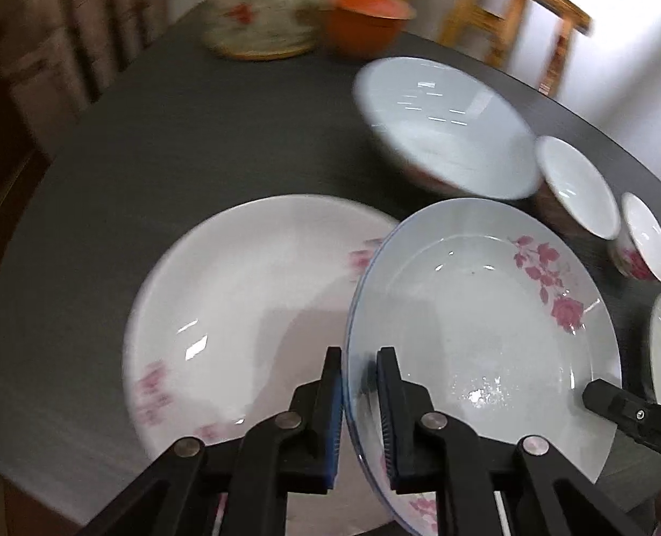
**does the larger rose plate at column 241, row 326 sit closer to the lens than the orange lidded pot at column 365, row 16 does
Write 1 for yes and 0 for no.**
1

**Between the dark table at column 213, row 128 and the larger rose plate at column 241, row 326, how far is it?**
roughly 17.0 cm

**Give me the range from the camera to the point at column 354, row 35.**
roughly 26.8 cm

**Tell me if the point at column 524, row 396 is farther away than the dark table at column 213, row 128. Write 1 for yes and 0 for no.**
0

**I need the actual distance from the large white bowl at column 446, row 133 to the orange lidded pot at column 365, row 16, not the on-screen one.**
roughly 14.0 cm

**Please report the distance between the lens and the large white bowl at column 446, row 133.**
roughly 26.4 cm

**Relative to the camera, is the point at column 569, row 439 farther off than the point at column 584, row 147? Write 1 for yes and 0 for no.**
0

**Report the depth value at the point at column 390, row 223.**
roughly 18.3 cm

